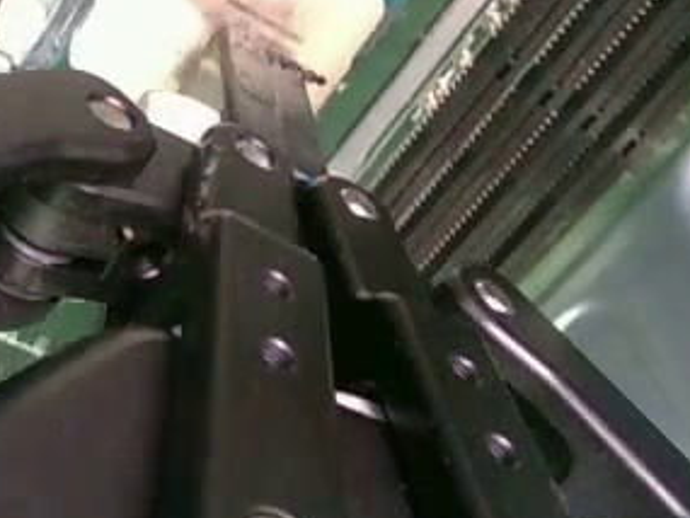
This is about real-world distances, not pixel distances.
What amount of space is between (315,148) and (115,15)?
4.3 centimetres

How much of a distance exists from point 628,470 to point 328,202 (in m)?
0.046

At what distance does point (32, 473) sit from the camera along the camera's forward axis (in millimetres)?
66

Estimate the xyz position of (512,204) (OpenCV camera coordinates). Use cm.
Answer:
(3.2, -1.1, 19.7)

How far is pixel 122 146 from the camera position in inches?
4.14

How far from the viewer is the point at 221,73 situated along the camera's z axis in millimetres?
150

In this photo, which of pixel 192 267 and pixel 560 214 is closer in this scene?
pixel 192 267

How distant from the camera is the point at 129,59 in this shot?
159 mm

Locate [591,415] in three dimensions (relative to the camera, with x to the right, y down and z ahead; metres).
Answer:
(0.027, 0.017, 0.114)

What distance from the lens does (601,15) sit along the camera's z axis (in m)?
0.173

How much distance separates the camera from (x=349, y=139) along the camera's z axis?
0.595 feet

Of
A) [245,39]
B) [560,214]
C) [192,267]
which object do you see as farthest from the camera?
[560,214]

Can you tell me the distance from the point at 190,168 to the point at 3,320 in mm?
29

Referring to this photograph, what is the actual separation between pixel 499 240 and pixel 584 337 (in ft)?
0.082

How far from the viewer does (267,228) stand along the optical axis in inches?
4.21

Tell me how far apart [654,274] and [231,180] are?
110 millimetres

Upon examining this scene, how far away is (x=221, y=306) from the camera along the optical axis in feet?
0.277

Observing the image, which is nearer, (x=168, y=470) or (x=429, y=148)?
(x=168, y=470)

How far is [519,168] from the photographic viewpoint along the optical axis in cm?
19.1

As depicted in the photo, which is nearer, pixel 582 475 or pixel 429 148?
pixel 582 475

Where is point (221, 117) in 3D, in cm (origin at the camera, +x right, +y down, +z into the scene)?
(-1.8, -2.1, 13.8)

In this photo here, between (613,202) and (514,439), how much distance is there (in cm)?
11.7

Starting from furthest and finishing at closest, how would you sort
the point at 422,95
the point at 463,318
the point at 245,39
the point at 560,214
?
the point at 560,214, the point at 422,95, the point at 245,39, the point at 463,318
